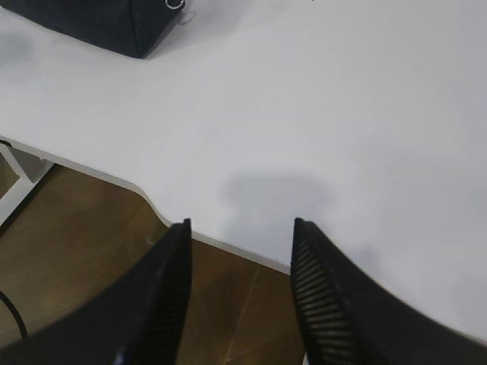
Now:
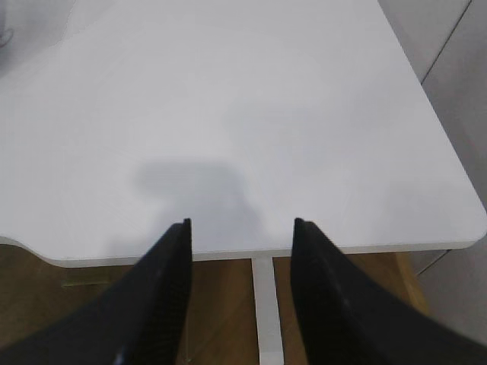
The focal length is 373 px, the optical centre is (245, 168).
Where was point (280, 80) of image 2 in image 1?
[426, 127]
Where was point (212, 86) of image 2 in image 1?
[353, 112]
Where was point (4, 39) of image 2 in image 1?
[186, 18]
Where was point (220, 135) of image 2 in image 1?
[344, 162]
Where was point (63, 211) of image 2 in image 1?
[184, 181]
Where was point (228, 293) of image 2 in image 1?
[285, 315]
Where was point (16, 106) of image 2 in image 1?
[177, 78]
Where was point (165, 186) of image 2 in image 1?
[276, 192]
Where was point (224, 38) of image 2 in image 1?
[380, 69]
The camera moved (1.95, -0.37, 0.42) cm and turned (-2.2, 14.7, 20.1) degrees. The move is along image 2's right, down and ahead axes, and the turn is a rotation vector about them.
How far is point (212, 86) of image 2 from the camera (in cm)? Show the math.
Same point in image 1: (353, 112)
Lens distortion: small
With the camera's turn undone = (353, 112) rotated by (2.2, -14.7, -20.1) degrees = (229, 83)
Shift in x = 229 - 212 = 17 px
Pixels from centre = 229 - 245 = -16 px
Depth = (focal length · move right - pixels from centre · move ahead) / shift = (373 · 1.95 - (-16) · 0.42) / 17 = (727.35 - (-6.72)) / 17 = 734.07 / 17 = 43.2 cm
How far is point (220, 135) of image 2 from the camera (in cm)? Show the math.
Same point in image 1: (344, 162)
Lens distortion: small
With the camera's turn undone = (344, 162) rotated by (2.2, -14.7, -20.1) degrees = (238, 132)
Shift in x = 238 - 220 = 18 px
Pixels from centre = 238 - 245 = -7 px
Depth = (focal length · move right - pixels from centre · move ahead) / shift = (373 · 1.95 - (-7) · 0.42) / 18 = (727.35 - (-2.94)) / 18 = 730.29 / 18 = 40.6 cm
